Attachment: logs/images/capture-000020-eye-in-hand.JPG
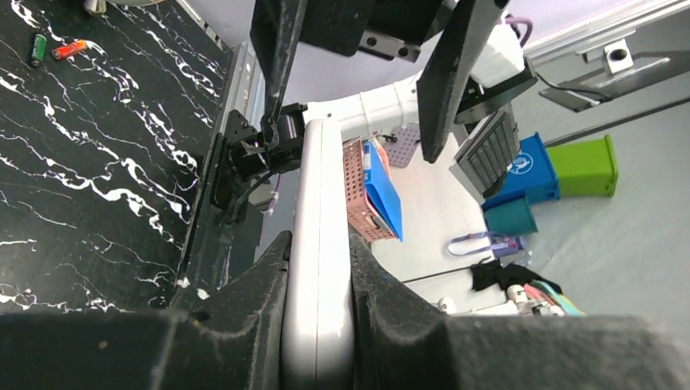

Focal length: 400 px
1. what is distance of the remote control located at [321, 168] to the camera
Close to 14.5cm.
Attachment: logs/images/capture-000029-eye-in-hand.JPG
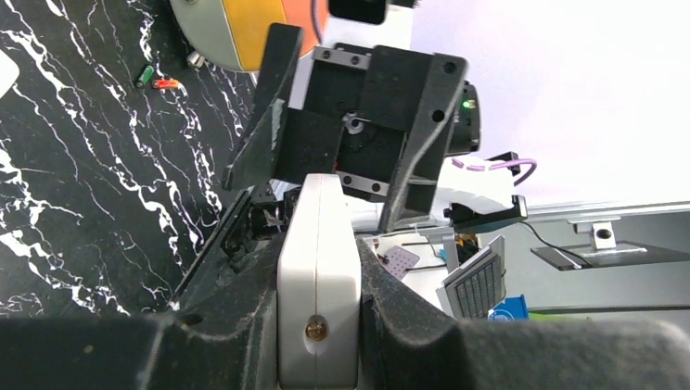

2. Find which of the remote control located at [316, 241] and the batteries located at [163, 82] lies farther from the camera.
the batteries
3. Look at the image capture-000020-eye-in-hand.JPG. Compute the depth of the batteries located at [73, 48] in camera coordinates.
Estimated at 42.1cm.
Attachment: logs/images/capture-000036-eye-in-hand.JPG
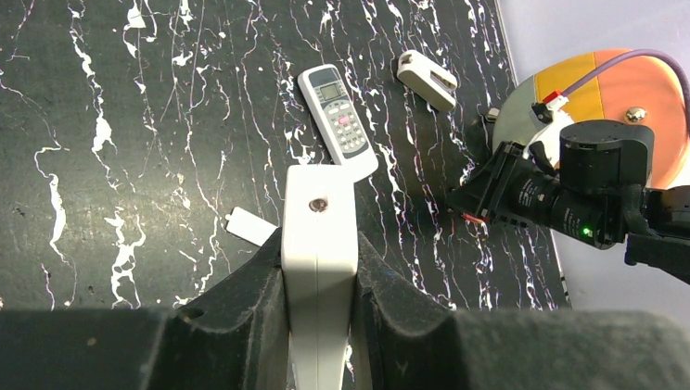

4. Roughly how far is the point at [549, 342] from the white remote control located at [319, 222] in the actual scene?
Around 7.6cm.
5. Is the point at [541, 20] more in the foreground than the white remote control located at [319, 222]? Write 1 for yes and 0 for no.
0
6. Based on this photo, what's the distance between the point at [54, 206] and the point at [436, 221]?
Around 43.0cm, point to point.
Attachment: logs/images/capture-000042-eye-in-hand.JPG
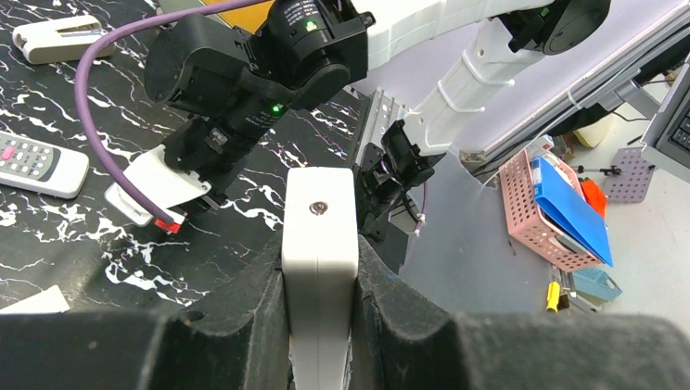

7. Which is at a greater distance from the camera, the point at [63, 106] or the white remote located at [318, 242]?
The point at [63, 106] is the farther one.
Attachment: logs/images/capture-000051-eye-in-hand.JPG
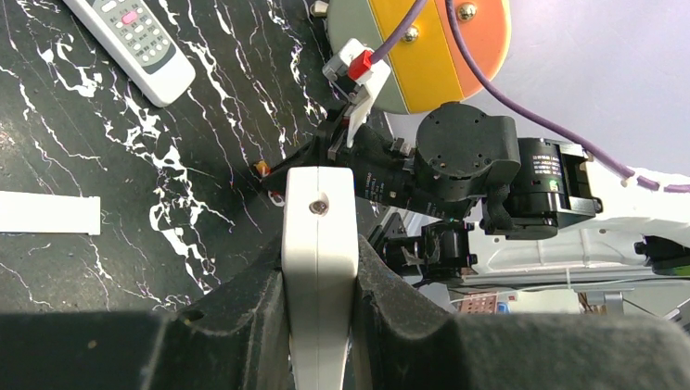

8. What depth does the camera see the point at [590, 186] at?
It's 34.1cm away.
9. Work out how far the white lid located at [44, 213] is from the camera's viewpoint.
24.2cm or so.
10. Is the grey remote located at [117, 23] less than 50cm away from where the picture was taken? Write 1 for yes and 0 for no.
1
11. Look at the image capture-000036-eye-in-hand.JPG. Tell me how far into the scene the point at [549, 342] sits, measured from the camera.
3.4cm from the camera.
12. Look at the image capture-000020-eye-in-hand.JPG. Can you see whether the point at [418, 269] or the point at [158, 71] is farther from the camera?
The point at [418, 269], I'd say.
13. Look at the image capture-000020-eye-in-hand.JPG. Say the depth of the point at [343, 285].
Estimated at 9.8cm.
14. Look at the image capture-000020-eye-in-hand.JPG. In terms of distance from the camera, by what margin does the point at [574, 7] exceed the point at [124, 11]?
Approximately 24.6cm.
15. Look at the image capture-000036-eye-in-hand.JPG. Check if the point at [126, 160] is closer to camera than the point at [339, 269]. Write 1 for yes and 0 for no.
0
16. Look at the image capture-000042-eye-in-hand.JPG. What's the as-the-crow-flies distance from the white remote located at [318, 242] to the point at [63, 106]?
It comes to 48.9cm.
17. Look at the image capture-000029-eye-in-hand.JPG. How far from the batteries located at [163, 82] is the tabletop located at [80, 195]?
Around 19.8cm.
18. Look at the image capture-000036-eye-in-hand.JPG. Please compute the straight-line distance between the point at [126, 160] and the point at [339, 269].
Approximately 27.3cm.
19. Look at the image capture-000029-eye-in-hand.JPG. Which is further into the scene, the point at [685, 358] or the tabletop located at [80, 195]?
The tabletop located at [80, 195] is farther.
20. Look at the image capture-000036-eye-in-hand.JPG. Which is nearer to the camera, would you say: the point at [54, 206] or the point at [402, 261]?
I'd say the point at [54, 206].
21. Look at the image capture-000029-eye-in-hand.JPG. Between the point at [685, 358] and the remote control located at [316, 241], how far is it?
About 7.6cm apart.
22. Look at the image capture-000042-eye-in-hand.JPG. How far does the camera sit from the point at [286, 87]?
Roughly 31.5cm.
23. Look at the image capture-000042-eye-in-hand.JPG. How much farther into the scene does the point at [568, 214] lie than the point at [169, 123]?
By about 32.0cm.
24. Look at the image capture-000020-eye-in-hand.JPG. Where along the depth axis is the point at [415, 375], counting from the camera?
Estimated at 5.2cm.
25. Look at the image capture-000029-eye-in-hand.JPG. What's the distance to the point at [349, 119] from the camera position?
It's roughly 27.0cm from the lens.
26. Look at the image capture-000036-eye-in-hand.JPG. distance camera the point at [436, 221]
About 54.9cm.
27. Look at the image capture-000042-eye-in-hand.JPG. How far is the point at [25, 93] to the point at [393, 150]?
Around 46.5cm, point to point.
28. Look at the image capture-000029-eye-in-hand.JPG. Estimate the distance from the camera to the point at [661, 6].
Maybe 65.1cm.
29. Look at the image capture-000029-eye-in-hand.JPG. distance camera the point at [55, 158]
The camera is 36.8cm from the point at [55, 158].
